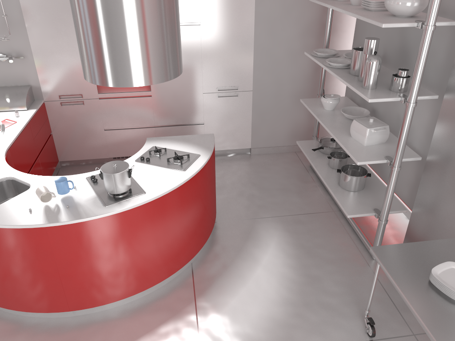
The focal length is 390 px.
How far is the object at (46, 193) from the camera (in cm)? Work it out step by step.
Opposite edges: (38, 187), (48, 201)
Real span: about 12.1 cm
Span in pixels = sqrt((48 - 38)^2 + (201 - 187)^2) = 17 px
Depth = focal length * real span / span in pixels = 390 * 12.1 / 17 = 277.6 cm
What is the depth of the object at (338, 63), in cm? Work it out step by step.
Opposite edges: (325, 61), (350, 64)
Real span: about 22.8 cm
Span in pixels = sqrt((350 - 325)^2 + (64 - 61)^2) = 25 px
Depth = focal length * real span / span in pixels = 390 * 22.8 / 25 = 355.7 cm
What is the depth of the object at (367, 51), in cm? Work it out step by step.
Opposite edges: (371, 37), (361, 81)
Real span: about 35.6 cm
Span in pixels = sqrt((371 - 361)^2 + (81 - 37)^2) = 45 px
Depth = focal length * real span / span in pixels = 390 * 35.6 / 45 = 308.5 cm
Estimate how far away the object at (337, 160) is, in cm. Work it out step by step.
Opposite edges: (327, 156), (348, 156)
Real span: about 21.7 cm
Span in pixels = 348 - 327 = 21 px
Depth = focal length * real span / span in pixels = 390 * 21.7 / 21 = 403.0 cm
